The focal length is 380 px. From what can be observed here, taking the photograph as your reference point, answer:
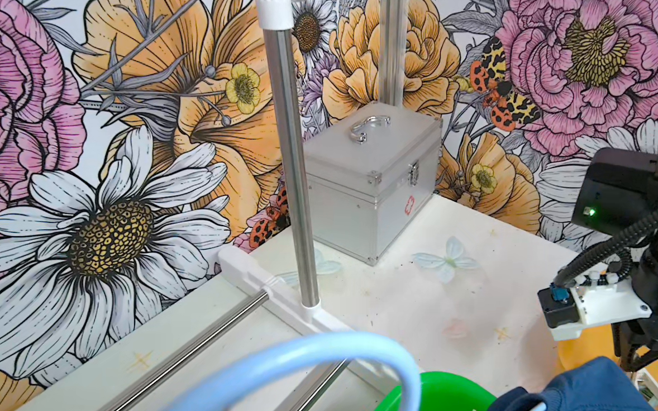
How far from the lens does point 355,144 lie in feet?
2.060

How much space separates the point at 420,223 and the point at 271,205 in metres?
0.283

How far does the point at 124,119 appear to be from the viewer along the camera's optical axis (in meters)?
0.495

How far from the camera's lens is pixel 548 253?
629 millimetres

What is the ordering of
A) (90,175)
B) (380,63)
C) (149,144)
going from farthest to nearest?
(380,63) → (149,144) → (90,175)

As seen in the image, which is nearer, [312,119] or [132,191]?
[132,191]

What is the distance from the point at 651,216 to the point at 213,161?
537 millimetres

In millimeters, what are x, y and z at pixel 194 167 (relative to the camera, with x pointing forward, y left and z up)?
(576, 182, 46)

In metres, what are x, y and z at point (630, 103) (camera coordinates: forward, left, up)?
(0.530, -0.470, 0.151)

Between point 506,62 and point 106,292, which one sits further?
point 506,62

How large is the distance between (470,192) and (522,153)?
0.149m

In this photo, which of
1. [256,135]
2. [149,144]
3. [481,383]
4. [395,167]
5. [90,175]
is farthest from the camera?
[256,135]

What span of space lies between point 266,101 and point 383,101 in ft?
1.005

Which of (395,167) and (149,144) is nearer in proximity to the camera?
(149,144)

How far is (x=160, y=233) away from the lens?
0.570 meters

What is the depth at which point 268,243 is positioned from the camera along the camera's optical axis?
0.701 meters

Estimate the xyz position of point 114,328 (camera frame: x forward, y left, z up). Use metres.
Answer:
(0.566, 0.289, -0.162)

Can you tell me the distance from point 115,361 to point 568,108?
770 millimetres

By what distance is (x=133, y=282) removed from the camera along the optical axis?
0.563m

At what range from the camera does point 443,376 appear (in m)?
0.354

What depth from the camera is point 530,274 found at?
592mm

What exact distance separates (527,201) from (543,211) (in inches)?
1.45

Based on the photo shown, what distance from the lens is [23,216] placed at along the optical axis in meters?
0.452
